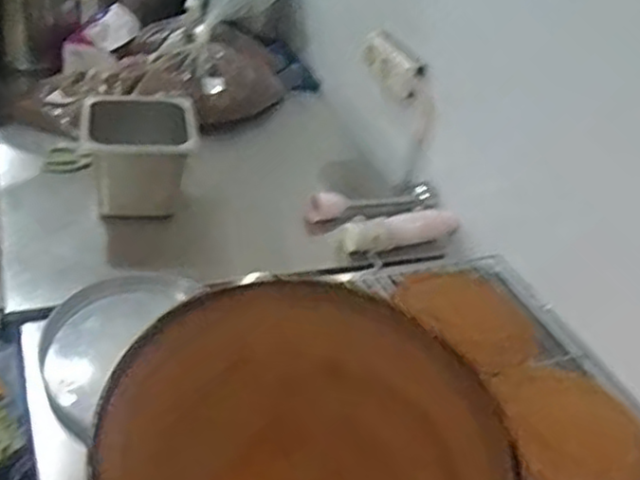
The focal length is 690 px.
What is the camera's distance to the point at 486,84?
3.691 feet

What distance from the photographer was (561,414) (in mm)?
847

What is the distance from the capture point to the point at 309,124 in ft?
4.817

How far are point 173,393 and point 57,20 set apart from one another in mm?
1302

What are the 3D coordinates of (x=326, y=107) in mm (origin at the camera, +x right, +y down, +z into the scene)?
(6, -288, 1512)

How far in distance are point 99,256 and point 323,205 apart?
1.269 ft

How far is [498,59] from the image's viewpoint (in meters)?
1.093

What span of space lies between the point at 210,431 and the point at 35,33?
4.285 ft

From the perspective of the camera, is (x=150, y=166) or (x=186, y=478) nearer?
(x=186, y=478)

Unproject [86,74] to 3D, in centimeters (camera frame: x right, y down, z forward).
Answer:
(-45.5, -32.4, 126.8)

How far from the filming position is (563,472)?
79.2cm

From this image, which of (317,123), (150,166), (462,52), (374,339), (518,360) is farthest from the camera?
(317,123)

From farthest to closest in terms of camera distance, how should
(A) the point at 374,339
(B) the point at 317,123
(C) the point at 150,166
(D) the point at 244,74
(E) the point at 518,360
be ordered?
1. (B) the point at 317,123
2. (D) the point at 244,74
3. (C) the point at 150,166
4. (E) the point at 518,360
5. (A) the point at 374,339

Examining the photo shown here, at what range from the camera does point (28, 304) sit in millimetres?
884

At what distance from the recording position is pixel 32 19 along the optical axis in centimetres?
133.3

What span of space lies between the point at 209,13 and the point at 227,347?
1191mm

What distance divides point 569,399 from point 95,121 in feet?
2.339

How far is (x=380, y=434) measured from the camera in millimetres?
310

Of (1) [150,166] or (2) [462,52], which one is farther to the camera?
(2) [462,52]

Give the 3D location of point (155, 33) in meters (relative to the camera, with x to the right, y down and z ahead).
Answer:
(-0.352, -0.441, 1.407)

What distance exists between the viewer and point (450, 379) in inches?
11.90

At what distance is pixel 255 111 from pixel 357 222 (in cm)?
42.1

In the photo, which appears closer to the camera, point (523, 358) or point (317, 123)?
point (523, 358)
